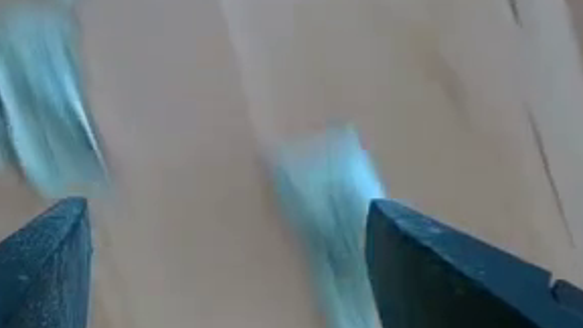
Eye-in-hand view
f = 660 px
- Am I right that pixel (397,239) is closer to the camera than pixel (152,27), or not?
A: No
B: Yes
- B
- distance from camera to pixel (37,191)?
A: 394 mm
B: 95 mm
C: 193 mm
D: 47 mm
- C
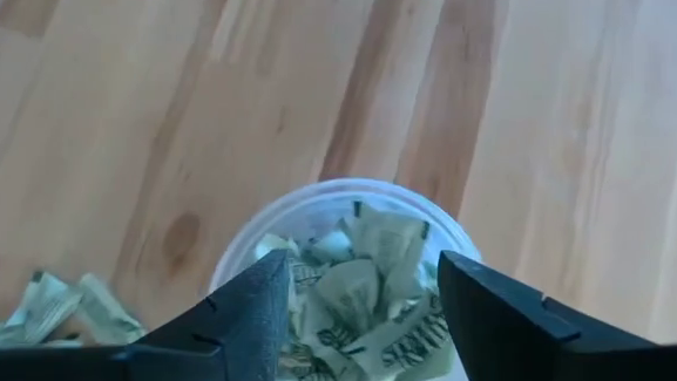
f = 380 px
- distance from camera to pixel (108,147)?
A: 217 mm
B: 67 mm
C: 120 mm
- A
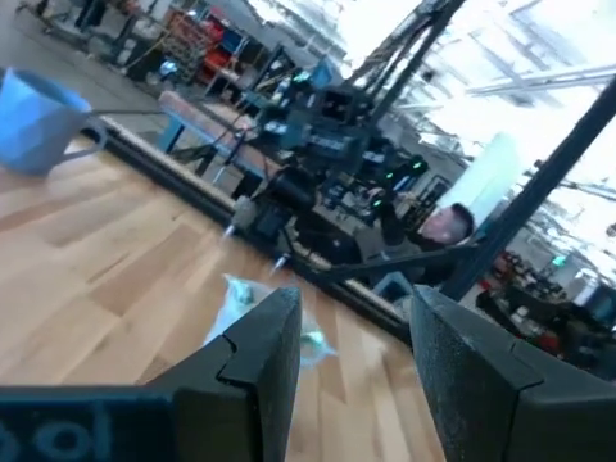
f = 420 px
- distance from camera to pixel (606,221)?
A: 3805 mm
B: 5825 mm
C: 8916 mm
D: 13649 mm
- A
